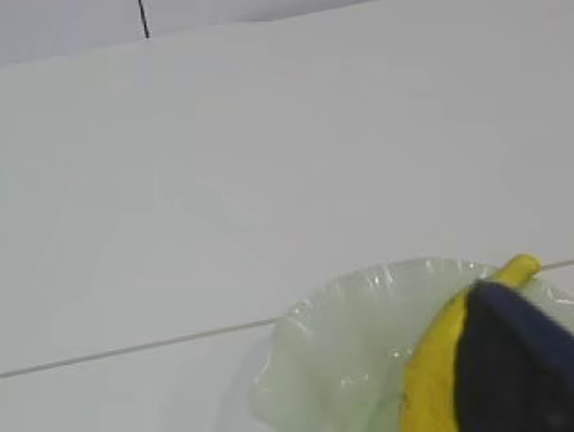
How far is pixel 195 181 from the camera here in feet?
2.813

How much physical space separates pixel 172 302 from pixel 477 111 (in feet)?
1.247

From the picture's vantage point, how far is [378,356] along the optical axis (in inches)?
24.51

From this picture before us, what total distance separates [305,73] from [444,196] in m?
0.296

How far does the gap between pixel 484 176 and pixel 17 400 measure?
0.438 m

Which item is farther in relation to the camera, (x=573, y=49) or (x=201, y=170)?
(x=573, y=49)

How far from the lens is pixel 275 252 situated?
75.1 cm

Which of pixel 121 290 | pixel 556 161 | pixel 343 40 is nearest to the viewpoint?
pixel 121 290

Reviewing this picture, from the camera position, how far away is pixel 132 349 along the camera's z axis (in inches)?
26.51

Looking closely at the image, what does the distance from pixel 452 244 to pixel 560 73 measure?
313mm

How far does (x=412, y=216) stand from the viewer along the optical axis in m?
0.772

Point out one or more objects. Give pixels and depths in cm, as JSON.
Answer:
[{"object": "plate", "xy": [322, 403], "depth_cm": 59.1}, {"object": "banana", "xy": [439, 403], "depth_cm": 53.8}]

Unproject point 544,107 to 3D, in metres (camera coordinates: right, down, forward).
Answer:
(0.250, -0.107, 0.894)

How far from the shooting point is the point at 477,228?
74.8 cm

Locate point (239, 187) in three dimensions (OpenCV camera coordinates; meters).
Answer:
(-0.045, -0.027, 0.840)

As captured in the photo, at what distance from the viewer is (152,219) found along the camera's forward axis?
81.1cm

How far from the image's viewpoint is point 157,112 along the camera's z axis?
0.984 metres

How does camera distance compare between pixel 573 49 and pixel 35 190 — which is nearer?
pixel 35 190
